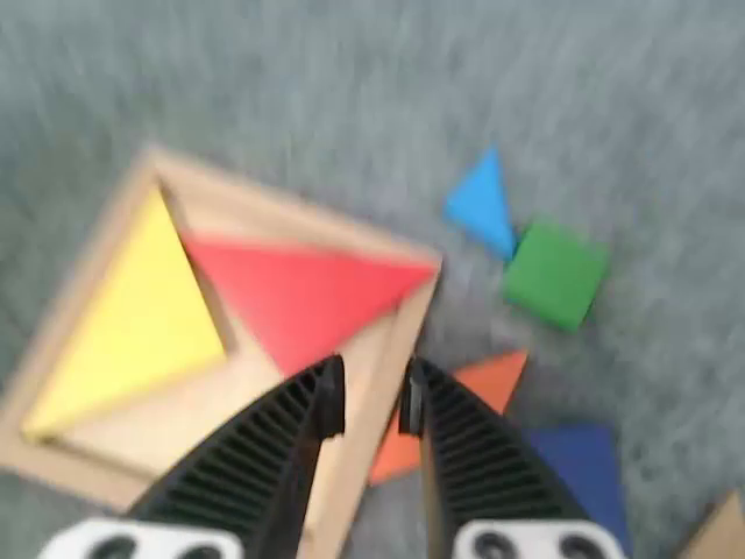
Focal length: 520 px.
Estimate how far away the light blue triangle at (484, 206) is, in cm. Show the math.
Physical size ≈ 2.3 cm
Opposite edges: (447, 215), (506, 202)
Apparent size = √((506 - 447)² + (215 - 202)²) = 60 px
Distance from the camera = focal length · physical size / apparent size = 520 · 2.3 / 60 = 19.9 cm
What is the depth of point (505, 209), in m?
0.205
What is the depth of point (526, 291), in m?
0.200
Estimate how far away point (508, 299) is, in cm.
20.6
